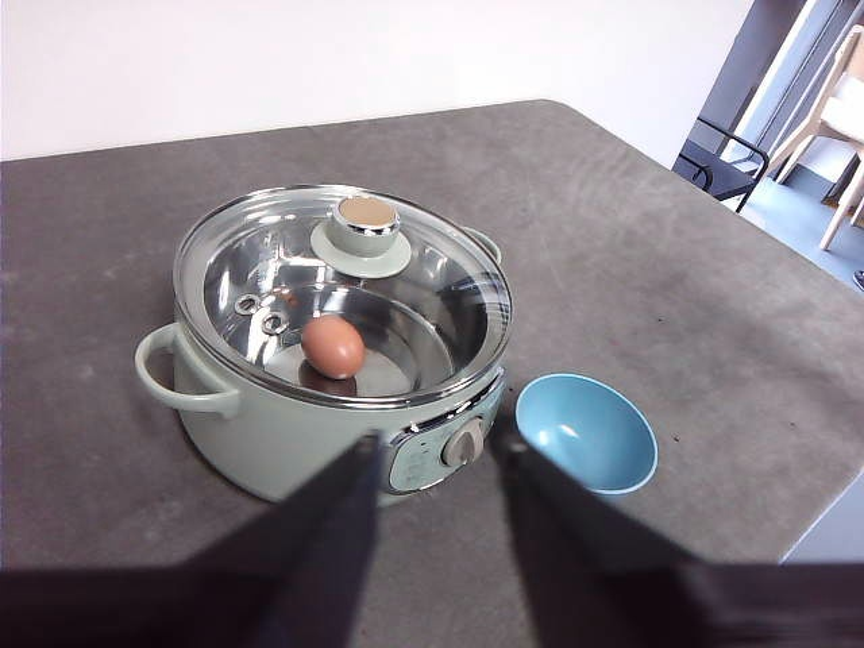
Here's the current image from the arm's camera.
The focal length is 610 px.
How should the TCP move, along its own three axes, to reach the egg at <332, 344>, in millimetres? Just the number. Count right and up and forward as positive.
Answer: (-84, -107, 319)
